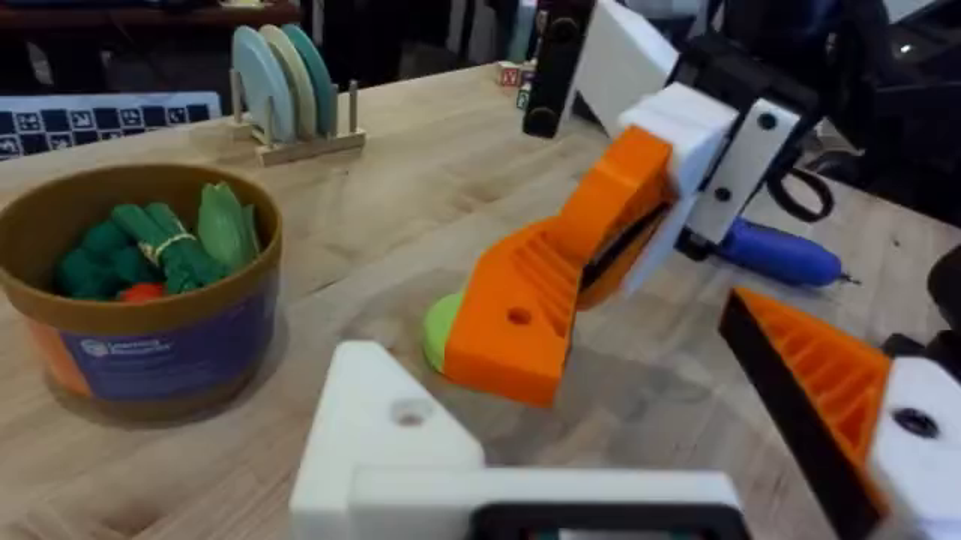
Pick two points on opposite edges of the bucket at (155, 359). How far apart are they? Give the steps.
Physical span ~ 15.5 cm
Edge pixels: (141, 165), (141, 419)
Apparent span = 419 - 165 = 254 px
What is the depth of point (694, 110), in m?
0.22
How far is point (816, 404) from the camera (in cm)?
12.4
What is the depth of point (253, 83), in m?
0.55
